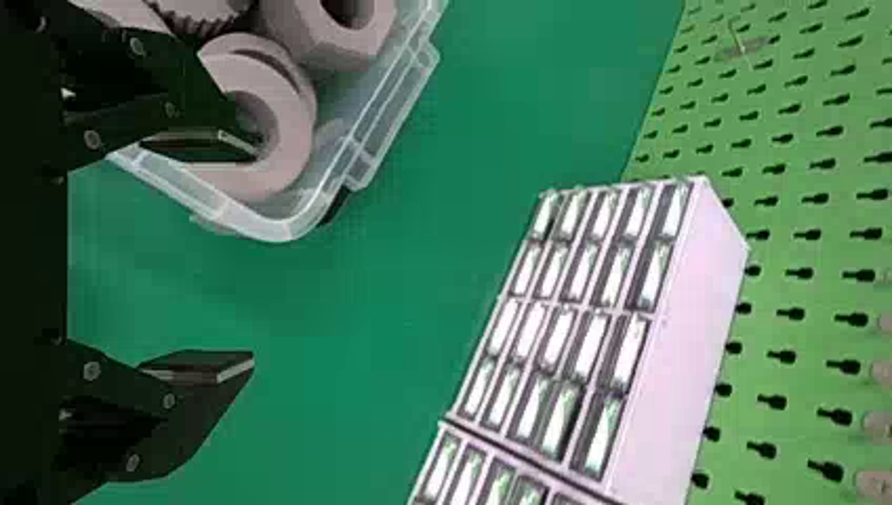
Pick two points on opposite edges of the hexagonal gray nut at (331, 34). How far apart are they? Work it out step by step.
Real span ≈ 10.2 cm
Edge pixels: (266, 34), (388, 34)
Span in the image = 388 - 266 = 122 px
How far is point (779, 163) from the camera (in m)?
0.583
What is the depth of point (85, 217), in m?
0.343
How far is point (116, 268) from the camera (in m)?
0.355
